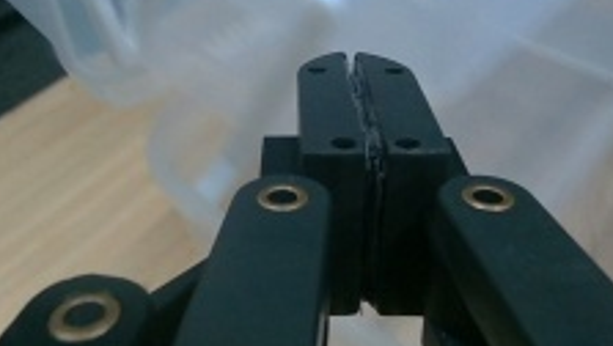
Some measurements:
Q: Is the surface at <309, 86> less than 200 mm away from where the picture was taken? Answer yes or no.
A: yes
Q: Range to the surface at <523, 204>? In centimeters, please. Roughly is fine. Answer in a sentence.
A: The surface at <523, 204> has a depth from the camera of 8 cm.
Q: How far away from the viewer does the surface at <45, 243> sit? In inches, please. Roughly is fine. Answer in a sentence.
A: The range from the camera to the surface at <45, 243> is 13 in.
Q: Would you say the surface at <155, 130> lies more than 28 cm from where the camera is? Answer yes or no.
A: yes
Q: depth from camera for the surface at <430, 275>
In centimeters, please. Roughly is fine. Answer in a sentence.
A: Relative to the camera, the surface at <430, 275> sits at a depth of 9 cm.
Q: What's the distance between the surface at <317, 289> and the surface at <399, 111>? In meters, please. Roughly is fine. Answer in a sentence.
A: Taking depth into account, the surface at <317, 289> and the surface at <399, 111> are 0.04 m apart.
